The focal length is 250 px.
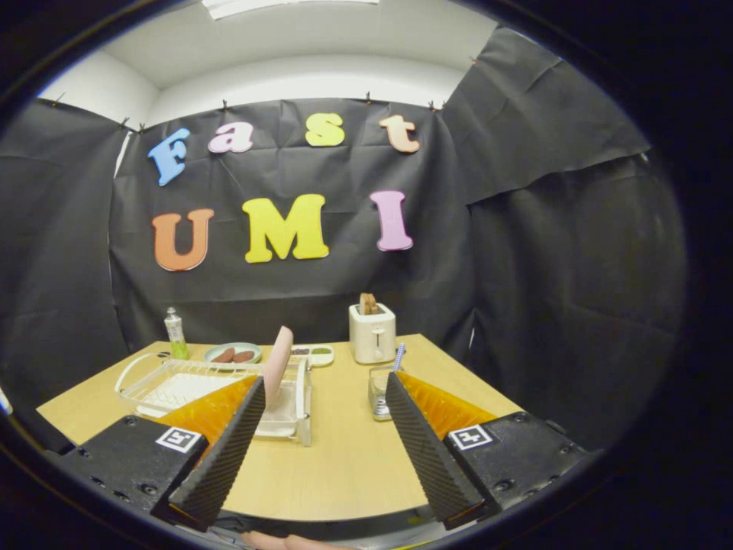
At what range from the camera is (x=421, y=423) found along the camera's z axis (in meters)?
0.09

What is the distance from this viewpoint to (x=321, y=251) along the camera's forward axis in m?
1.02

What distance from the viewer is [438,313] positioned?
1121 mm

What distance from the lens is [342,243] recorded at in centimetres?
103.3

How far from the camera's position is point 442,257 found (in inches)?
44.23

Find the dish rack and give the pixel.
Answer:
(190,385)

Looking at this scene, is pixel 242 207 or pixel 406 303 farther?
pixel 406 303

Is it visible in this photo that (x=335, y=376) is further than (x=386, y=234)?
No

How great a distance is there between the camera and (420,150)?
1.09 m

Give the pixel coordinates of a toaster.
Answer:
(372,333)

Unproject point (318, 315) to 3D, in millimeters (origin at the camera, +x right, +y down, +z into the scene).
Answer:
(-202, 199, 1015)

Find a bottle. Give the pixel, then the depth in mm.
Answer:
(176,333), 632 mm

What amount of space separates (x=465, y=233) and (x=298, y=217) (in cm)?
79.3

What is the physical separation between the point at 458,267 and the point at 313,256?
26.64 inches

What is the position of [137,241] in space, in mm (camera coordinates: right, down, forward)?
(-1092, -203, 787)

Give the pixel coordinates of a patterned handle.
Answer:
(399, 356)

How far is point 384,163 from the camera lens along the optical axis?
1062 mm

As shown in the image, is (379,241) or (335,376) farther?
(379,241)

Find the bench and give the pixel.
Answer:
[350,465]

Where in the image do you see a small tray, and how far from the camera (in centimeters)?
[315,353], 78.0 centimeters

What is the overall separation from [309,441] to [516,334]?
2.880ft

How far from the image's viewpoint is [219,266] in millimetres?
920

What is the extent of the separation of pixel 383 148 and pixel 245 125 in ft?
2.32
